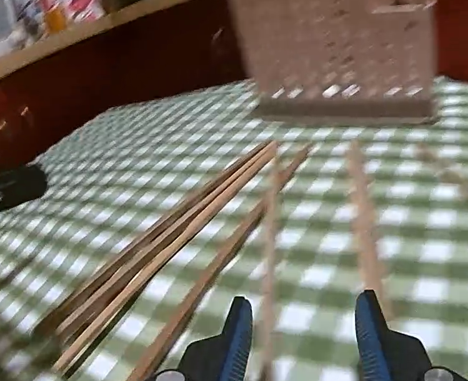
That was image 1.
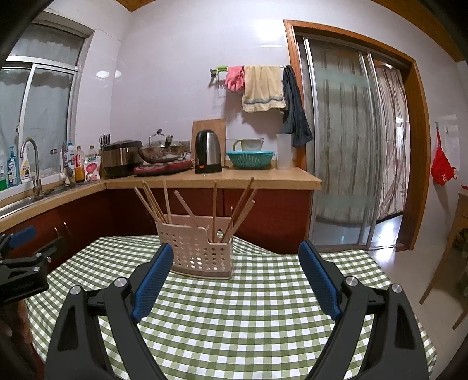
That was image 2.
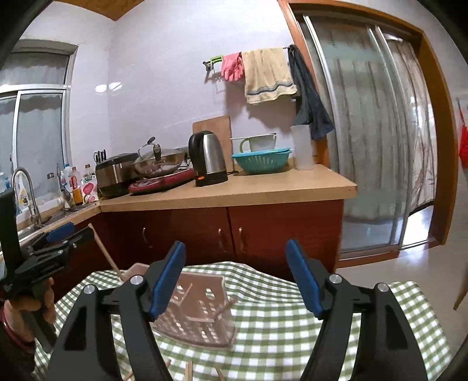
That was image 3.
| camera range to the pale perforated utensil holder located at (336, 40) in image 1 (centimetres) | 30.2 |
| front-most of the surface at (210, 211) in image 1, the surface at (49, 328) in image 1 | surface at (49, 328) in image 1 |
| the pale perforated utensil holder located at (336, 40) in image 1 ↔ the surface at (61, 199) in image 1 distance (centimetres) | 31.0 |
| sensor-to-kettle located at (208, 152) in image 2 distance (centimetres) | 89.0 |
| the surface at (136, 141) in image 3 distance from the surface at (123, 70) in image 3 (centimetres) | 77.1 |
